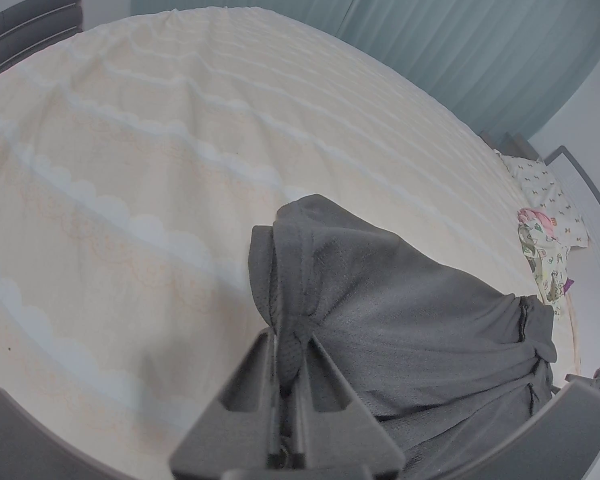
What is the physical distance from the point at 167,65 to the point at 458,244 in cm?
41.5

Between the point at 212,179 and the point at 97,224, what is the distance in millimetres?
77

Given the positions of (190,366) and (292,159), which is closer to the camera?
(190,366)

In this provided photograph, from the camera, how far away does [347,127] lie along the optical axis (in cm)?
24.1

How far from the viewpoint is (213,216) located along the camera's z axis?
4.71 inches

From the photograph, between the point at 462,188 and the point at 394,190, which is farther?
the point at 462,188

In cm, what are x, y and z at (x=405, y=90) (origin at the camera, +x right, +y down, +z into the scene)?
(37.9, -51.0, 58.3)

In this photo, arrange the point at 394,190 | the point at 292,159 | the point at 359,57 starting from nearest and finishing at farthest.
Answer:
the point at 292,159, the point at 394,190, the point at 359,57

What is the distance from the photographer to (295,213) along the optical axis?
14.8 cm

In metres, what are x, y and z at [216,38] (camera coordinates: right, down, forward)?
(-0.147, -0.368, 0.261)

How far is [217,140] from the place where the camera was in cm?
14.6

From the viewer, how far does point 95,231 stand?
0.275 ft

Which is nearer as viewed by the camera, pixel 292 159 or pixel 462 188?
pixel 292 159

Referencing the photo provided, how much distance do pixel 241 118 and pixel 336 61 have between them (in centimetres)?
45.1

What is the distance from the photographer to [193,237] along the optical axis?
0.357 ft

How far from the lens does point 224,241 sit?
0.381ft

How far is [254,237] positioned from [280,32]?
0.668 m

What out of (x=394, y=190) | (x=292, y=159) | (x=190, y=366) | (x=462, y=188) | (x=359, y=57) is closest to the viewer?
(x=190, y=366)

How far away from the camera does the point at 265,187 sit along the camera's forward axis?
145 mm

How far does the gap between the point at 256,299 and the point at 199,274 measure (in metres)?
0.033

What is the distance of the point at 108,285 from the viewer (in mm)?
78

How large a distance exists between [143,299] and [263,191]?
0.329ft

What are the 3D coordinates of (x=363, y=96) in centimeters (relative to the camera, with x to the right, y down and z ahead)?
(12.6, -27.0, 33.9)
